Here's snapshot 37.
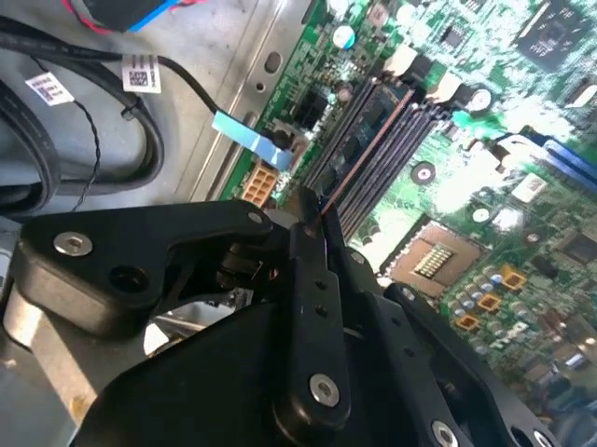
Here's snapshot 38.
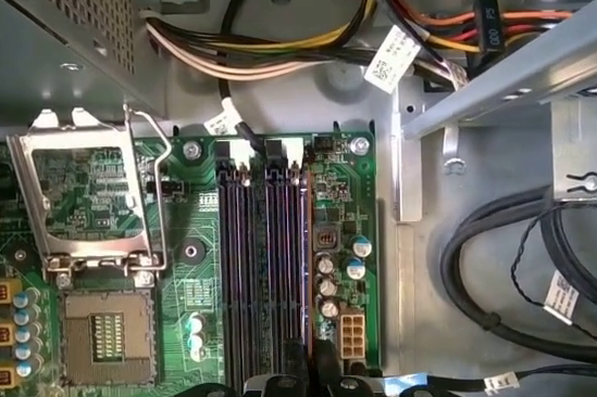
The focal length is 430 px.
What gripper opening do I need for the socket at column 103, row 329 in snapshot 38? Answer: 0.039 metres.
